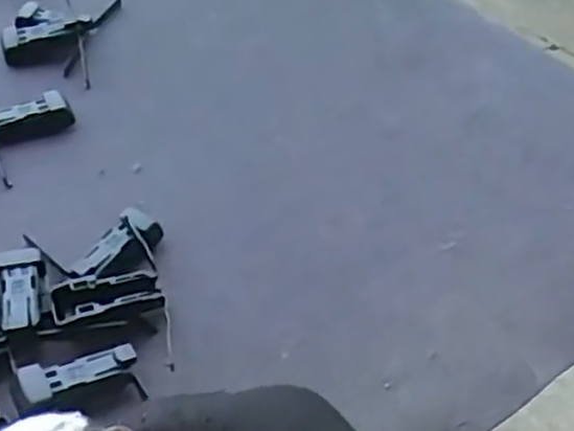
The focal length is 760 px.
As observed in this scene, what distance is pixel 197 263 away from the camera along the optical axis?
0.38 metres

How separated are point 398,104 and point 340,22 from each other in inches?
3.62

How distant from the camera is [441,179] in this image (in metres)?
0.42

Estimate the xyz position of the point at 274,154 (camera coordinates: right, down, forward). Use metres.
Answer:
(-0.007, -0.035, 0.433)

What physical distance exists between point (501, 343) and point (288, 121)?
0.594 feet

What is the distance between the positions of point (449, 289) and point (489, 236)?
1.69 inches

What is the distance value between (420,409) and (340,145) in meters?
0.17

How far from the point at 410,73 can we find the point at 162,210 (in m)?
0.19

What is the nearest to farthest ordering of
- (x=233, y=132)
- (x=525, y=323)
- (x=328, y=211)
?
(x=525, y=323) → (x=328, y=211) → (x=233, y=132)

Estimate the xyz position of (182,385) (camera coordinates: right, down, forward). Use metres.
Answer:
(-0.045, 0.073, 0.328)

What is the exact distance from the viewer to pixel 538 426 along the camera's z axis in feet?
2.97

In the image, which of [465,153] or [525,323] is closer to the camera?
[525,323]

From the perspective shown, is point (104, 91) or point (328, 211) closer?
point (328, 211)

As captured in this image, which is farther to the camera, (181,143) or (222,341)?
(181,143)

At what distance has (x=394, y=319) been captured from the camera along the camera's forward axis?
0.36 m

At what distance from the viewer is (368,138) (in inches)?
17.35

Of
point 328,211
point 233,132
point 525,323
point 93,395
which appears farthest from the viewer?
point 233,132

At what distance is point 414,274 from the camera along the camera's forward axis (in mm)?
378

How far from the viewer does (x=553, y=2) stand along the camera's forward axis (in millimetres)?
1464

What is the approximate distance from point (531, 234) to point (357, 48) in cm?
17.9

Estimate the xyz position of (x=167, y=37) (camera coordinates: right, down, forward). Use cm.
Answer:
(-7.8, -11.7, 50.5)

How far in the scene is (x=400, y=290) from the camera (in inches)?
14.56

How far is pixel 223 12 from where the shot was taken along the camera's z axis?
1.730 feet
